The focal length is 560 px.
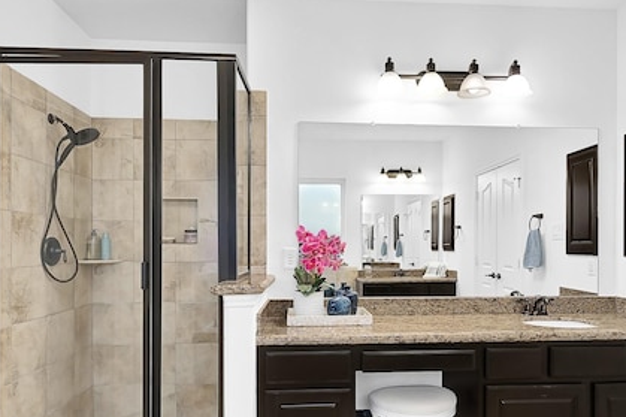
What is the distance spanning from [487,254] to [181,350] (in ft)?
6.05

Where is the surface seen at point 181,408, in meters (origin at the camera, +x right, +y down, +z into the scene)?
(-0.63, 0.96, 2.63)

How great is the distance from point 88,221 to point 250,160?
0.97 m

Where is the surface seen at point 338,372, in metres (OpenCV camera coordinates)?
(0.12, 0.77, 2.56)

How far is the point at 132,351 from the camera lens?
2606 millimetres

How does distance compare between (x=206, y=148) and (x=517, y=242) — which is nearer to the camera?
(x=206, y=148)

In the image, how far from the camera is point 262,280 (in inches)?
112

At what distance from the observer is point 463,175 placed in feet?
10.9

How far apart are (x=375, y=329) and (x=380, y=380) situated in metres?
0.60

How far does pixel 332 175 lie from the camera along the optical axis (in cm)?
330

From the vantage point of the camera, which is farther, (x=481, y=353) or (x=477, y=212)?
(x=477, y=212)

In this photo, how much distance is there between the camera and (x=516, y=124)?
336 cm

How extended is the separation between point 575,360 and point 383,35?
2102 millimetres

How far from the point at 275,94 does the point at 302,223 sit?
2.49 feet

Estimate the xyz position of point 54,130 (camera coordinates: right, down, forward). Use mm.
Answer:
(-1224, -363, 2711)

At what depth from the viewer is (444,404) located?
8.75ft

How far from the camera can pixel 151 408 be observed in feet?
8.49

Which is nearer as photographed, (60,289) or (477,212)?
(60,289)

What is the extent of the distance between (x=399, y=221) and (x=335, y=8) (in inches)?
51.7

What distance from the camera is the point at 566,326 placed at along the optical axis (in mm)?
2833

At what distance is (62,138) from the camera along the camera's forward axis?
107 inches
